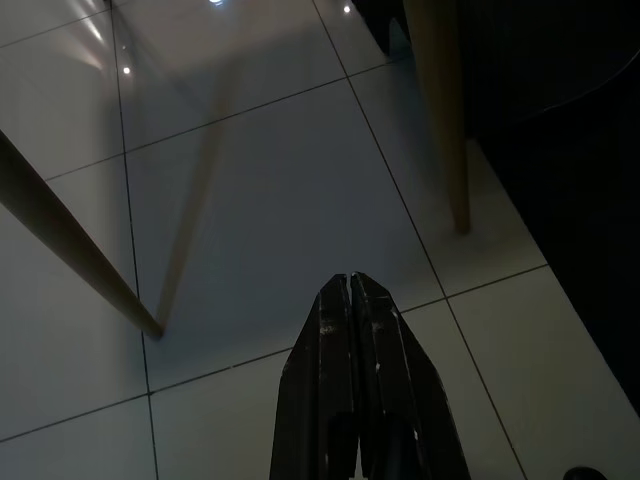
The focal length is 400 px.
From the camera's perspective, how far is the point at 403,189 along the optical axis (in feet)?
2.66

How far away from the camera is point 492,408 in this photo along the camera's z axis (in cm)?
65.2

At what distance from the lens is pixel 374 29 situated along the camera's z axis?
36.16 inches

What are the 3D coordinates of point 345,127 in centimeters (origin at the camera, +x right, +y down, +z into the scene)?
(5.6, -24.4, 86.6)

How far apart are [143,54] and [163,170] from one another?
0.36 m

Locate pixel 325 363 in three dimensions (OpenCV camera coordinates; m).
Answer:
(0.001, 0.023, 0.076)

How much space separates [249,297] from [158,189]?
0.33 metres

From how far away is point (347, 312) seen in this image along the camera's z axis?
9.0cm

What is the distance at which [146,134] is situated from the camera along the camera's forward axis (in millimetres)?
926

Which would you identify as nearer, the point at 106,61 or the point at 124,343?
the point at 124,343

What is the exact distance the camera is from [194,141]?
901 mm

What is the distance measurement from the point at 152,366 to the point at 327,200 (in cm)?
46.7

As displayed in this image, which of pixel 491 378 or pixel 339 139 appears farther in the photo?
pixel 339 139

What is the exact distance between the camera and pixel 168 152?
900mm

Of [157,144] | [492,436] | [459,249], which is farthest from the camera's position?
[157,144]

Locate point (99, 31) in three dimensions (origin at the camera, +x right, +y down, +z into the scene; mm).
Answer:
(-592, -563, 1068)

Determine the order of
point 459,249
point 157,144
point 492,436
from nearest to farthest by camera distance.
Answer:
point 492,436
point 459,249
point 157,144

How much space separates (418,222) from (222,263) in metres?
0.40

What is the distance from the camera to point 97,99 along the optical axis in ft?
3.24

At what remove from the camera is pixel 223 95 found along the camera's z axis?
934 mm

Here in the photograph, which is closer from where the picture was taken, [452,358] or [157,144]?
[452,358]

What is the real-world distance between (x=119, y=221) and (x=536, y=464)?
35.28 inches

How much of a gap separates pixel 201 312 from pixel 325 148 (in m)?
0.42
